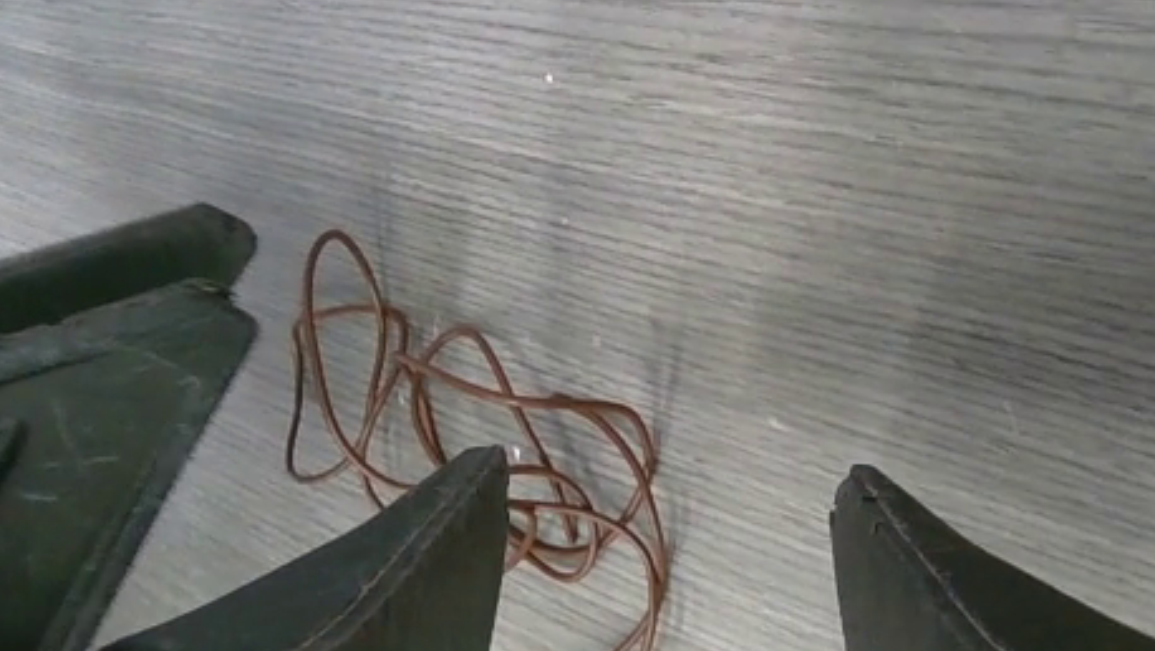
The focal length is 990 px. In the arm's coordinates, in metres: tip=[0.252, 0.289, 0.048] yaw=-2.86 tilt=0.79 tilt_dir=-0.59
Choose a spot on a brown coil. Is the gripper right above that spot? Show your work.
Brown coil: pixel (566, 553)
Where the gripper would land: (764, 423)
Error right in the picture ≈ -0.045 m
Error up in the picture ≈ -0.038 m
Picture right, in the arm's axes = (cos(yaw), sin(yaw)) = (cos(-2.86), sin(-2.86)) = (-0.961, -0.278)
Picture up, in the arm's axes = (-sin(yaw), cos(yaw)) = (0.278, -0.961)
Move = error right × picture right + error up × picture up = -0.045 × (-0.961, -0.278) + (-0.038) × (0.278, -0.961) = (0.033, 0.049) m
Target = tip + move = (0.252, 0.289) + (0.033, 0.049) = (0.285, 0.338) m
Length of the move = √(0.033² + 0.049²) = 0.059 m
Lined up (within 0.02 m)? 0.059 ≥ 0.02, so no
